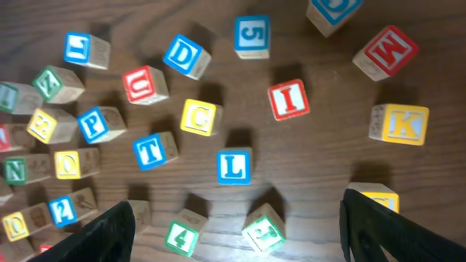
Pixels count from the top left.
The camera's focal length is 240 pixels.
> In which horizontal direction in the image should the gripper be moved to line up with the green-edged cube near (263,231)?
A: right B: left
A
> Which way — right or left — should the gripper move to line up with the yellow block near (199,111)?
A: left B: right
A
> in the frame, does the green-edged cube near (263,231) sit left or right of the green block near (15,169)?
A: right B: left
A
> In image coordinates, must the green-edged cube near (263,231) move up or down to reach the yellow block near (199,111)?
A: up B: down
A
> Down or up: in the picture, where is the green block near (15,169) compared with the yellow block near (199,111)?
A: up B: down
B
